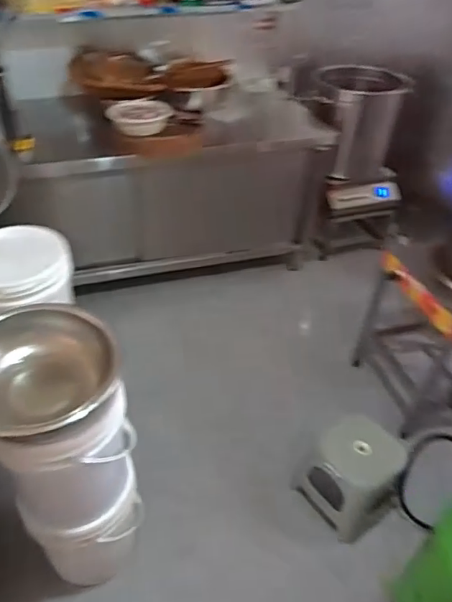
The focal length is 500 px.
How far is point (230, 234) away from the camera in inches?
104.44

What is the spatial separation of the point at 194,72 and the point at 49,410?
80.07 inches

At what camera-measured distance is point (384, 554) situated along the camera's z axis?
1.76m

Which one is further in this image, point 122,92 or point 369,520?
point 122,92

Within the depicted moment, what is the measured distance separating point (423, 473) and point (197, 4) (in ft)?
7.71

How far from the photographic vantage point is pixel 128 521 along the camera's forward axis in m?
1.43

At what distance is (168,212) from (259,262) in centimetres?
60.3

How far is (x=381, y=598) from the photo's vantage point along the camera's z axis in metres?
1.53

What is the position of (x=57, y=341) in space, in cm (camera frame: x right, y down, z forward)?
(-39.7, 9.5, 113.3)

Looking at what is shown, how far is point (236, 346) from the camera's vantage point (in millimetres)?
2178

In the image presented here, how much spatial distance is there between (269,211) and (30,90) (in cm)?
128.5

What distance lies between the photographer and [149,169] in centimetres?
232.8

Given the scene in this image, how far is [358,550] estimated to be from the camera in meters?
1.81

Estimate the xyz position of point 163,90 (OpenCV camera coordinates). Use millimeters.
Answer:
(-317, -1046, 2475)

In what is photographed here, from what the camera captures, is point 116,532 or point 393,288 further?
point 393,288

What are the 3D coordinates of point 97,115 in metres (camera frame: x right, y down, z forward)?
(-0.618, -0.883, 2.345)

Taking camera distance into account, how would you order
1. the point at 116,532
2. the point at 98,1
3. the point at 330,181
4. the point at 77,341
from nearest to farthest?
1. the point at 77,341
2. the point at 116,532
3. the point at 98,1
4. the point at 330,181

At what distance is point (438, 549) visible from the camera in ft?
4.55

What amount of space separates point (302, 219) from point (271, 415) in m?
1.14

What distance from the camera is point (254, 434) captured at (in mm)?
2128

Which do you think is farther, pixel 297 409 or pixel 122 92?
pixel 122 92

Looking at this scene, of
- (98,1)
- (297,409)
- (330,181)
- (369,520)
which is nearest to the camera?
(369,520)

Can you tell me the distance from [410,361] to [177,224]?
125.6 cm
